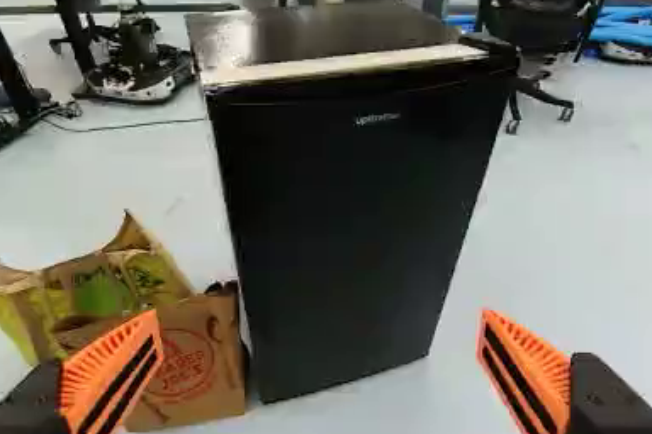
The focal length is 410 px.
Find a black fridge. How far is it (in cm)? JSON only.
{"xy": [354, 114], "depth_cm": 54.9}
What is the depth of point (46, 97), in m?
2.288
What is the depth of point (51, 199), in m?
1.653
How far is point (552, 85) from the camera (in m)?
2.506
